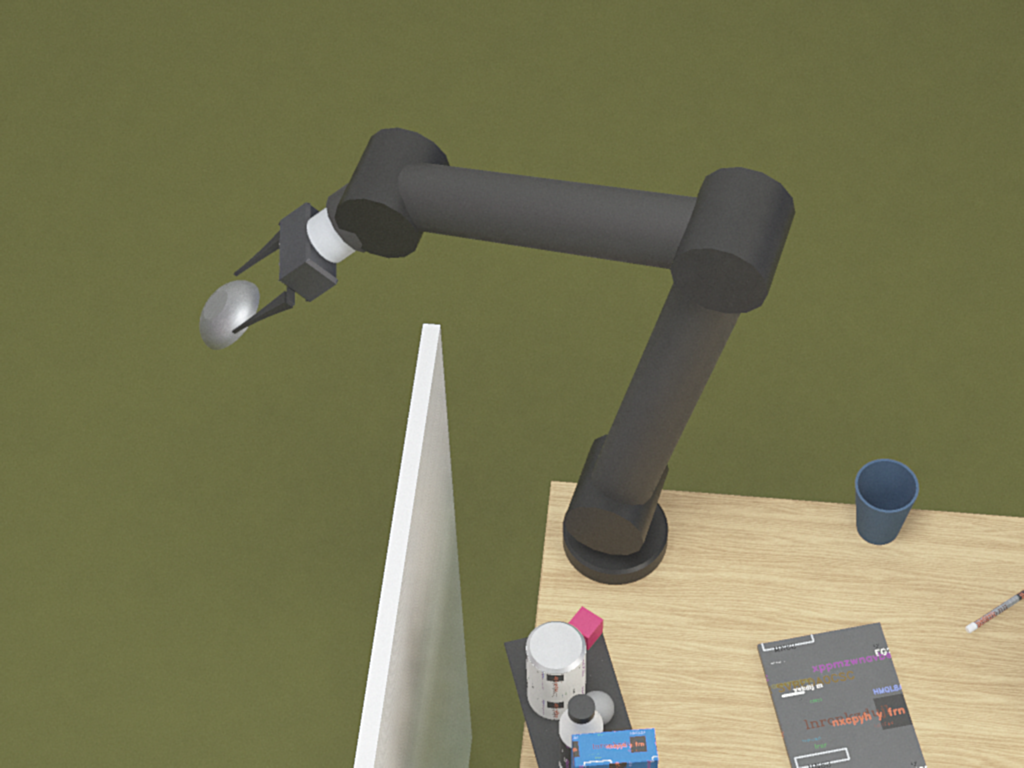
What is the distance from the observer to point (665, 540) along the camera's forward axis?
2.84 metres

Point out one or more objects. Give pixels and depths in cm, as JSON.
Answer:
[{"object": "bowl", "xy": [227, 313], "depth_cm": 269.7}, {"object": "block", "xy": [588, 625], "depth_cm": 259.2}]

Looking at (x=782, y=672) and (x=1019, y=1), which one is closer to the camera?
(x=782, y=672)

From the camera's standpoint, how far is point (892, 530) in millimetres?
2831

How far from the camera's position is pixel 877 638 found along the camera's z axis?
277.9cm

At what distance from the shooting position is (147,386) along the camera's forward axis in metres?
4.03

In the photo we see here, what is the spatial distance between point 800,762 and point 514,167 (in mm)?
1866

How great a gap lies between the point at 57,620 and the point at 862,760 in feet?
5.24

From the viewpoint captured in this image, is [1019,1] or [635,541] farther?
[1019,1]

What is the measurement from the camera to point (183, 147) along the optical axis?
4347 millimetres

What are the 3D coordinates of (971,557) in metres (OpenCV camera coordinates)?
(0.586, 0.221, 2.855)

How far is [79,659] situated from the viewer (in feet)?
12.19

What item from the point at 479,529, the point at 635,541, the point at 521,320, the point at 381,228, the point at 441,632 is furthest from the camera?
the point at 521,320

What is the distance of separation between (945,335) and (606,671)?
5.470 ft

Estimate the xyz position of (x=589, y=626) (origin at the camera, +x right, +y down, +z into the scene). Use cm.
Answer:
(9.0, 28.1, 259.1)

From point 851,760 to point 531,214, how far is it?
78.8 cm

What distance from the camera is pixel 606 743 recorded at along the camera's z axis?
2.35 m

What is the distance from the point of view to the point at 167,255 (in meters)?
4.20
